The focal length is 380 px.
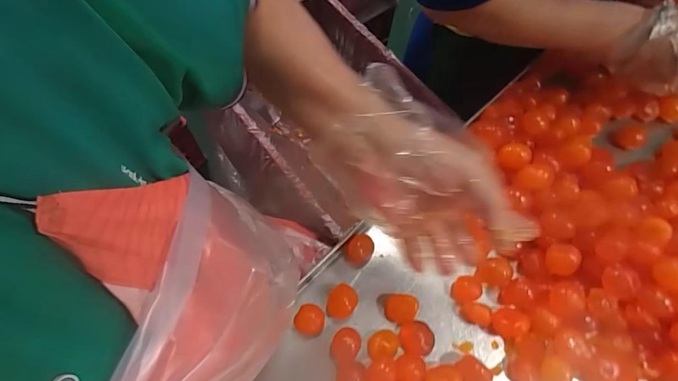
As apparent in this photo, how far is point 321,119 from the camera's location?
0.907 ft

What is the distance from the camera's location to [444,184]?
0.241 m

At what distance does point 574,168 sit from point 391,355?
0.982 feet

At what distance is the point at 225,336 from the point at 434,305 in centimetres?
24.2

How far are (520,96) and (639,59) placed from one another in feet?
0.429

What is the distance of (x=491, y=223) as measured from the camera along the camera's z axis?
0.245 m

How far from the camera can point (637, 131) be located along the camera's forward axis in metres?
0.486

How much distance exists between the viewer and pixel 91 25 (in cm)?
17.6

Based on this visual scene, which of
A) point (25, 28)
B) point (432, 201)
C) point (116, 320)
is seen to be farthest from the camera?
point (432, 201)

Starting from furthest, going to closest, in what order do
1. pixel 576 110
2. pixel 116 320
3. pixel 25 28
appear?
1. pixel 576 110
2. pixel 116 320
3. pixel 25 28

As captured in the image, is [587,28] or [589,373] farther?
[587,28]

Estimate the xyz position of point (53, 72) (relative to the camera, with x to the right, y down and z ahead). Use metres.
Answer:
(-0.125, -0.052, 0.165)

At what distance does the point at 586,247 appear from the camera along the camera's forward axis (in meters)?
0.392

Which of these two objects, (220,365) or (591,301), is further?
(591,301)

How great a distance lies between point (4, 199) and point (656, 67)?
55.0cm

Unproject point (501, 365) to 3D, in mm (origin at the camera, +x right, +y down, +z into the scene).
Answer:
(163, 175, 376)

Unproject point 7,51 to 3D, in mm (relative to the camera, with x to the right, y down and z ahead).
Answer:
(-133, -56, 151)

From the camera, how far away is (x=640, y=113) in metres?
0.491

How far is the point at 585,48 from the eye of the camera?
0.429m

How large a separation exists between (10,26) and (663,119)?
2.161ft

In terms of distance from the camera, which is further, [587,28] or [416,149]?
[587,28]

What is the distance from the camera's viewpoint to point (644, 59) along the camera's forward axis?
0.402 m

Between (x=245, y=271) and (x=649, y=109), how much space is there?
0.548 m
